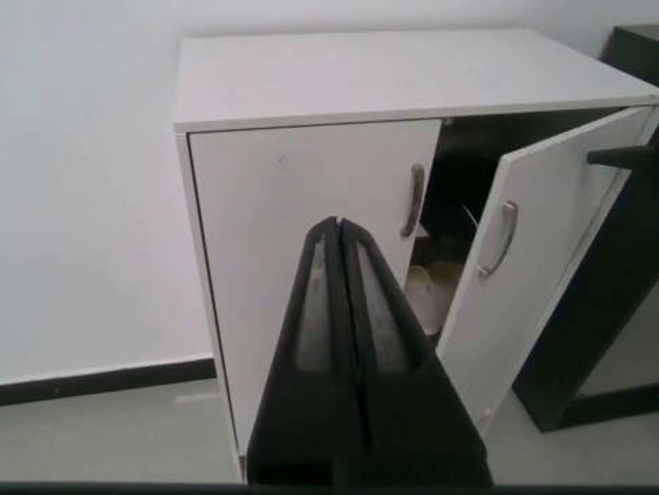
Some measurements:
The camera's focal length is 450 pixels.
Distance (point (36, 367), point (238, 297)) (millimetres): 747
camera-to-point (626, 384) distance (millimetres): 1094
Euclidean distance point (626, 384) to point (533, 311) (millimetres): 531
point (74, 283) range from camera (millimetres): 897
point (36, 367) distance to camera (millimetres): 1017
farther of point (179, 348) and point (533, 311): point (179, 348)
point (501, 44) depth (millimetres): 707
